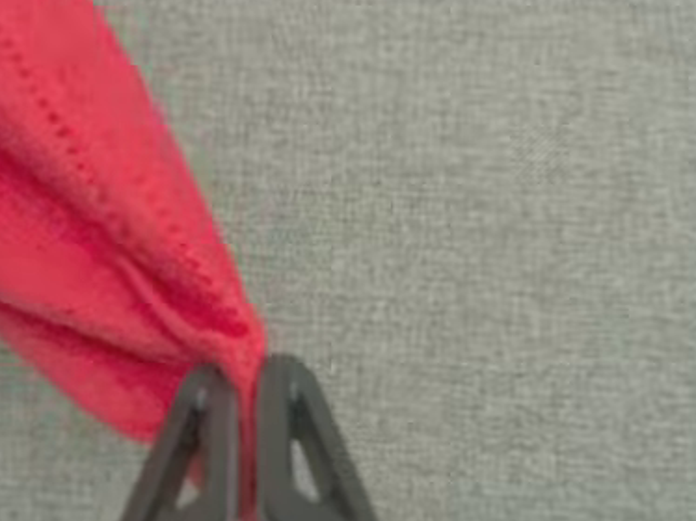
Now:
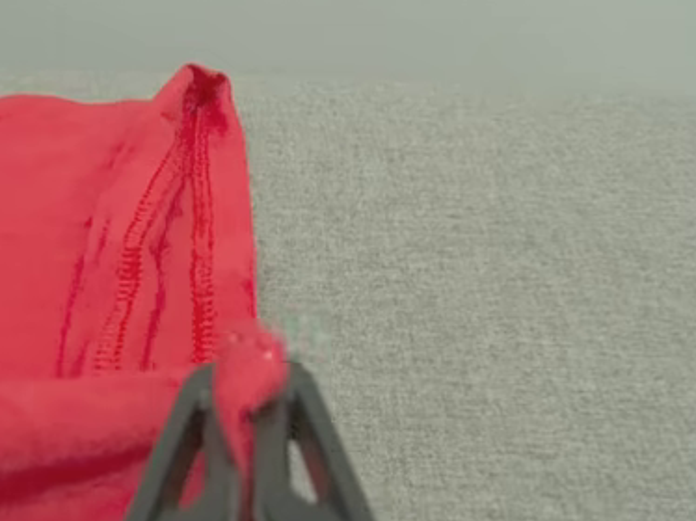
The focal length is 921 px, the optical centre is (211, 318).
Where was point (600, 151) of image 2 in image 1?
out of view
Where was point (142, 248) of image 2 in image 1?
out of view
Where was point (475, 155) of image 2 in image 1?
out of view
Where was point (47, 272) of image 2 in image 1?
out of view
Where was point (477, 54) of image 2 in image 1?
out of view
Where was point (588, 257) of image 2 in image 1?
out of view
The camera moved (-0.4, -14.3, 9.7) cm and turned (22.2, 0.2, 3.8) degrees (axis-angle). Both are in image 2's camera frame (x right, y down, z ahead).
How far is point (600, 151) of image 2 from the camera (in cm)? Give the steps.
In image 1: out of view, so can't triangulate
Estimated depth ≈ 32.1 cm
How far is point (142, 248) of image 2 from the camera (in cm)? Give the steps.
In image 1: out of view, so can't triangulate
Estimated depth ≈ 23.4 cm
